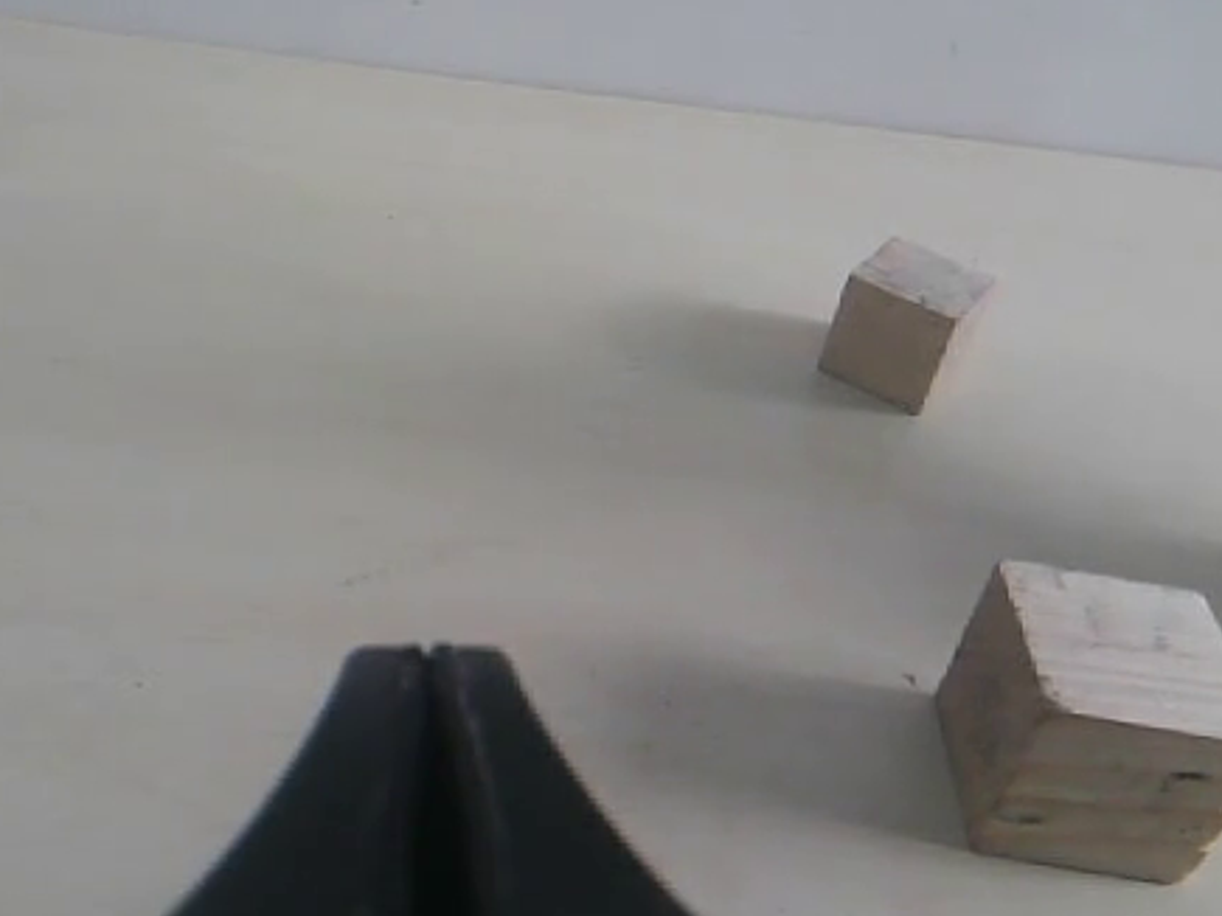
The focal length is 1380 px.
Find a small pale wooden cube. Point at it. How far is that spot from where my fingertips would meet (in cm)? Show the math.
Where the fingertips would meet: at (443, 750), depth ≈ 12.0 cm
Small pale wooden cube: at (1108, 737), depth ≈ 30.4 cm
Forward = object depth - fingertip depth = 30.4 - 12.0 = 18.4 cm
Right of the fingertips ≈ 14.7 cm
Down from the fingertips ≈ 4.6 cm
Straight-line distance = √(forward² + right² + down²) = √(18.4² + 14.7² + 4.6²) = 24.0 cm
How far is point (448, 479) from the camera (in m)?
0.42
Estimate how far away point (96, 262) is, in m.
0.50
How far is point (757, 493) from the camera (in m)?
0.43
